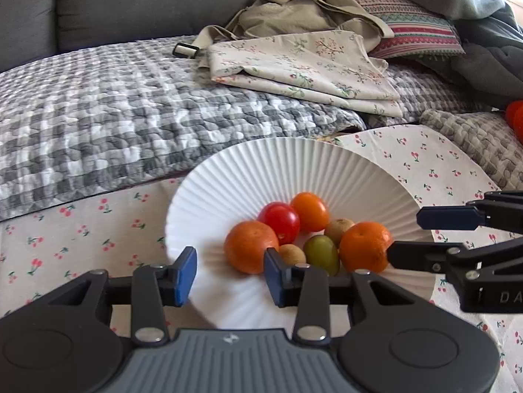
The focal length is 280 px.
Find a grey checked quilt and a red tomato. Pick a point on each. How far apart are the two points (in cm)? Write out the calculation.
Grey checked quilt: at (86, 117), depth ≈ 26.9 cm
Red tomato: at (280, 221), depth ≈ 20.0 cm
Difference in the image plane ≈ 22.1 cm
Depth difference = 26.9 − 20.0 = 6.9 cm
Straight-line distance = √(difference in the image plane² + depth difference²) = √(22.1² + 6.9²) = 23.2 cm
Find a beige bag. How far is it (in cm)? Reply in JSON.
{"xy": [300, 13], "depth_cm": 51.2}
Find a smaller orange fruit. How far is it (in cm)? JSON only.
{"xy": [310, 210], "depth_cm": 21.4}
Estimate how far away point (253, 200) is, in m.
0.239
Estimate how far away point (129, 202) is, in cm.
25.3
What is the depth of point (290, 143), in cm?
26.8
